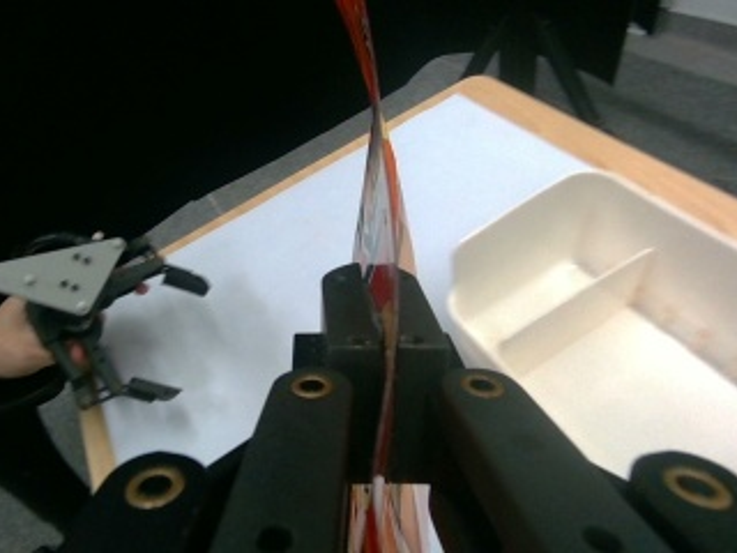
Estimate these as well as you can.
Of the pair the white divided tray at 641,335 and the surface at 491,157, the one farther out is the surface at 491,157.
Of the pair the surface at 620,109 and the surface at 491,171, the one farther out is the surface at 620,109.
Of the pair the surface at 590,192 and the surface at 404,72, the one farther out is the surface at 404,72.
Of the pair the surface at 231,114 and the surface at 583,102, the one farther out is the surface at 583,102.
The distance from the surface at 491,157 to the white divided tray at 641,335 is 9 inches.
